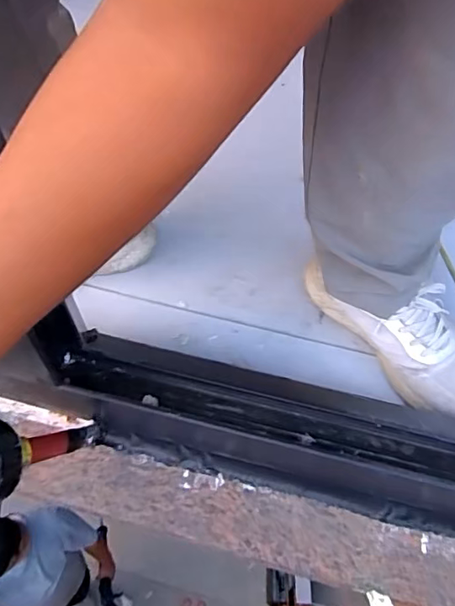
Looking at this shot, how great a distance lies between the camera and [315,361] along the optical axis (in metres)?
0.623

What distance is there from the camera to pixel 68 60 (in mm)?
251

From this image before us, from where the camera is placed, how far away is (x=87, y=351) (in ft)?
1.816

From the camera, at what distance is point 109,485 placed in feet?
1.843

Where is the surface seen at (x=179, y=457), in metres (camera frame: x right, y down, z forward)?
(-0.044, 0.153, 0.547)

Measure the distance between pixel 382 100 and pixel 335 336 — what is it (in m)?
0.375

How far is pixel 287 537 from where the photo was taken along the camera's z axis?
1.670 ft

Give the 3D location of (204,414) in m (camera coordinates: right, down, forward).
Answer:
(-0.018, 0.107, 0.523)

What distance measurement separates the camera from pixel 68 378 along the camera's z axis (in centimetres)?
55.8

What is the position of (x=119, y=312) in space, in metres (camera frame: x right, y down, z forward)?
(-0.124, 0.007, 0.634)

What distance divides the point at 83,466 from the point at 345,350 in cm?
30.9

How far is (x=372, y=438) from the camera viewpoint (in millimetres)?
491

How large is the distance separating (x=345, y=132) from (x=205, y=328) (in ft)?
1.169

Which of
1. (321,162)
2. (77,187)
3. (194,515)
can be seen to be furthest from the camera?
(194,515)

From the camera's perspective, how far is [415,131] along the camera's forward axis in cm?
29.7

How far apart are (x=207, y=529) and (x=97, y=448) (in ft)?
0.459

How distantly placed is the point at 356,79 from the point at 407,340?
1.041 ft

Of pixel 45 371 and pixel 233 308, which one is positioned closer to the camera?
pixel 45 371

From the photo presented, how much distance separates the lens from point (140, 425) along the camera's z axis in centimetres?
56.3

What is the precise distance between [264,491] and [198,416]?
99 millimetres

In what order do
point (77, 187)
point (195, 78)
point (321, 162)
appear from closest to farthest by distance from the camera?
point (195, 78)
point (77, 187)
point (321, 162)

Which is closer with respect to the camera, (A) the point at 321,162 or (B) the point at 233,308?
(A) the point at 321,162

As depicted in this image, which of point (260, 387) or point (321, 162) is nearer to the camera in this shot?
point (321, 162)
